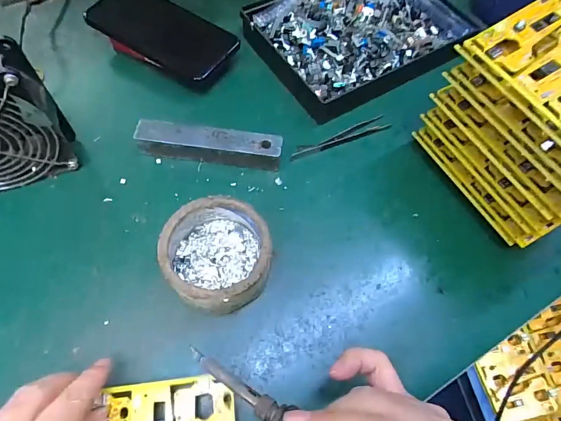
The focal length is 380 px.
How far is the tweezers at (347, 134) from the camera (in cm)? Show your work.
Edges: (290, 158), (389, 123)
Physical size parallel to the image plane ≈ 10.9 cm
Size in pixels = √((389 - 290)² + (158 - 123)²) = 105 px
Depth = focal length × physical size / size in pixels = 380 × 10.9 / 105 = 39.4 cm
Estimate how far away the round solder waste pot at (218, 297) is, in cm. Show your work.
Edges: (216, 195), (216, 313)
Physical size parallel to the image plane ≈ 9.6 cm
Size in pixels = 313 - 195 = 118 px
Depth = focal length × physical size / size in pixels = 380 × 9.6 / 118 = 30.9 cm
